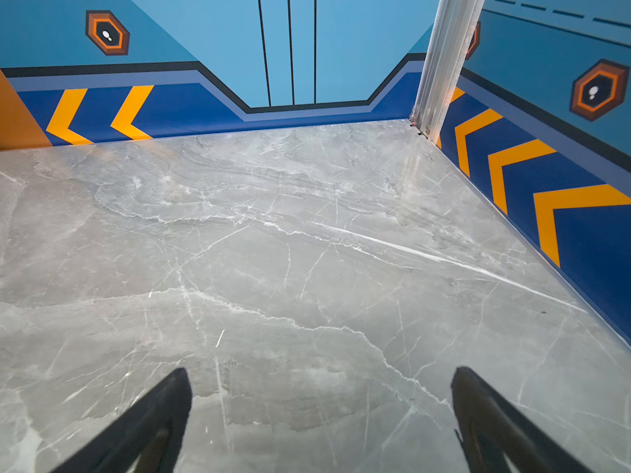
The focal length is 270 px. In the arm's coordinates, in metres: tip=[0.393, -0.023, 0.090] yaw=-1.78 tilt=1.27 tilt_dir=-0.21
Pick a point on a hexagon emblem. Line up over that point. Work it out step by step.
Hexagon emblem: at (599, 87)
Spot straight below the gripper: (316, 432)
Offset right in the image ~ 0.255 m
Offset up in the image ~ 0.222 m
Image right, in the arm's axes = (cos(yaw), sin(yaw)) = (cos(-1.78), sin(-1.78)) = (-0.208, -0.978)
Image up, in the arm's axes = (-sin(yaw), cos(yaw)) = (0.978, -0.208)
Move = offset right * image right + offset up * image up = 0.255 * (-0.208, -0.978) + 0.222 * (0.978, -0.208) = (0.164, -0.296) m
Target = tip + move = (0.393, -0.023) + (0.164, -0.296) = (0.557, -0.319) m
Distance to move = sqrt(0.164**2 + (-0.296)**2) = 0.338 m
Already lined up (within 0.02 m)? 0.338 >= 0.02, so no
